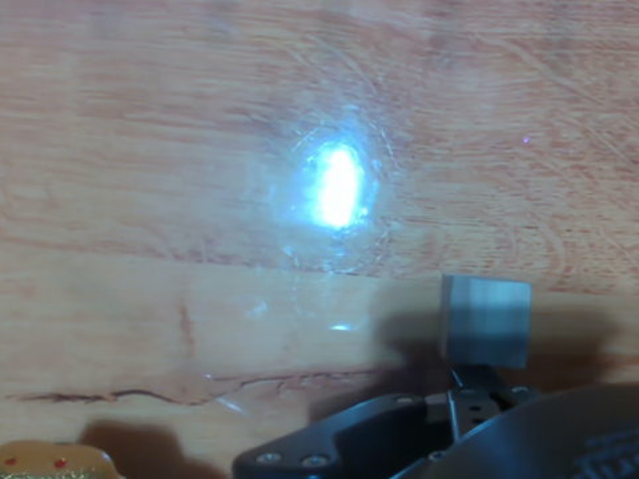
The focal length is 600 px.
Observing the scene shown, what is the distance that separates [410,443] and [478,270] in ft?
0.385

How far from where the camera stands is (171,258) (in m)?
0.244

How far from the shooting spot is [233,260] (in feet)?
0.794

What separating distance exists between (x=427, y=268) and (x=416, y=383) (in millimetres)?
46

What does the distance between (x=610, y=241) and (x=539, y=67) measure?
7.5cm

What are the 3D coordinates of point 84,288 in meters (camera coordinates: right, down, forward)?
(-0.092, 0.019, 0.246)

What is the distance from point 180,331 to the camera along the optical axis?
243mm

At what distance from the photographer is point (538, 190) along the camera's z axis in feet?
0.769

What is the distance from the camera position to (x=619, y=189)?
0.762 feet

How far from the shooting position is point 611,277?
0.760 feet

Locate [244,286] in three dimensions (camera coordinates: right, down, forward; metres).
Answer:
(-0.030, 0.019, 0.242)

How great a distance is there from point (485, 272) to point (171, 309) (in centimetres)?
12.5

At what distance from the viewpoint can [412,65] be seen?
0.239m

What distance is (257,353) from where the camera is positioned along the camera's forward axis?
0.241 m

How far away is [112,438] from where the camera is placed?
24.4cm

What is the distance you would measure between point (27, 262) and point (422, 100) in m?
0.169

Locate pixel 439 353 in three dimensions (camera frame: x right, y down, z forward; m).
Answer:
(0.047, 0.045, 0.234)

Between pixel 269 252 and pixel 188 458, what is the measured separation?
87 millimetres
